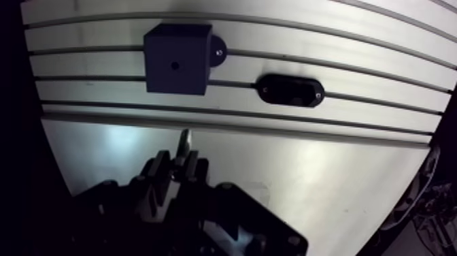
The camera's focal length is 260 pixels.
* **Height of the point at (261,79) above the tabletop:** 0.0 cm.
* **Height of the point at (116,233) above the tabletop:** 30.8 cm.
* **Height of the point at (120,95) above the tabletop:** 0.0 cm.
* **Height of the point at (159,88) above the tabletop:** 6.9 cm.
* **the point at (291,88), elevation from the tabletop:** 1.9 cm.
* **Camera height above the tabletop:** 35.9 cm.
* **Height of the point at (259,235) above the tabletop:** 29.9 cm.
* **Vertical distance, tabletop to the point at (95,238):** 31.2 cm.
